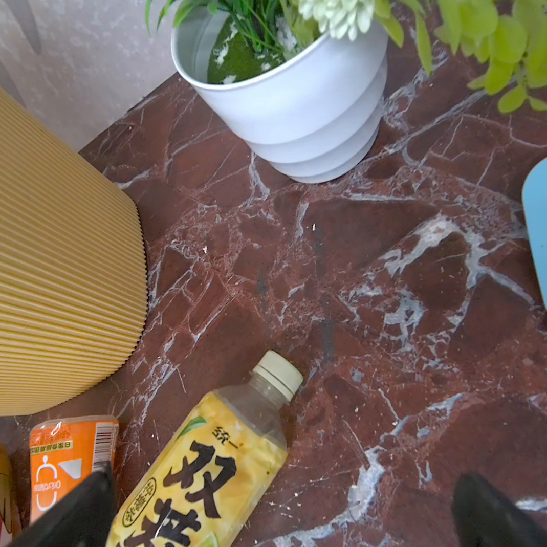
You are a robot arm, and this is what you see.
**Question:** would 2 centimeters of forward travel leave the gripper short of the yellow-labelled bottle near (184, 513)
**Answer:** Yes

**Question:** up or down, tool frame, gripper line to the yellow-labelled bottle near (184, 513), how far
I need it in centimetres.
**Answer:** That's 8.6 centimeters down, gripper frame.

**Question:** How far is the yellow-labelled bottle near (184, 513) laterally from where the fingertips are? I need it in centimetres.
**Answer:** Roughly 4.6 centimeters to the left for the yellow-labelled bottle near (184, 513).

